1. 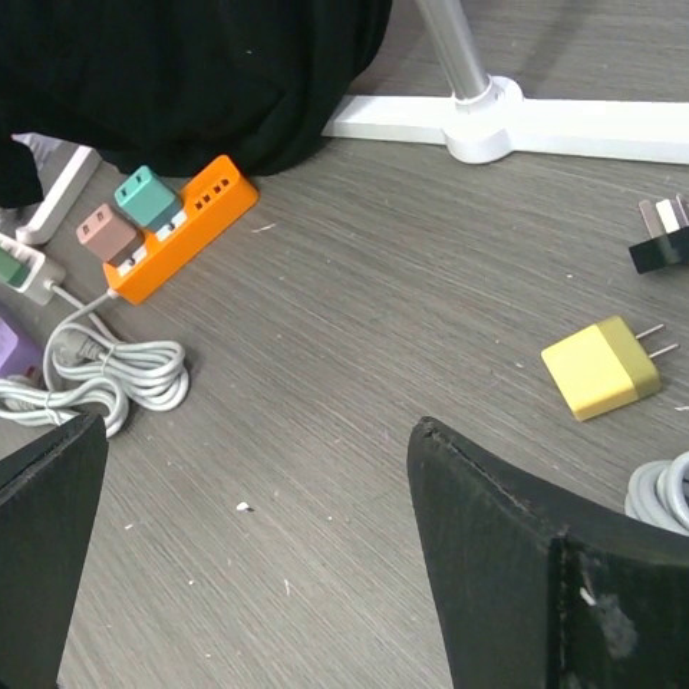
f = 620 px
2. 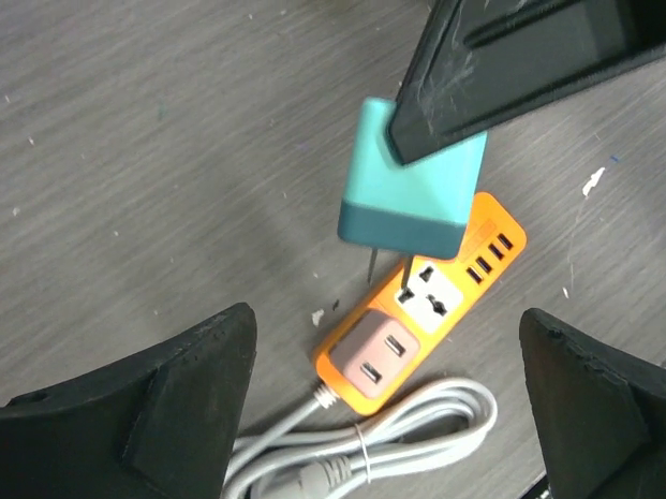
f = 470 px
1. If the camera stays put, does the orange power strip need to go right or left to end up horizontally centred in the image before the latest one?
Right
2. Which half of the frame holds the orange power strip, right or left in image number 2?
Right
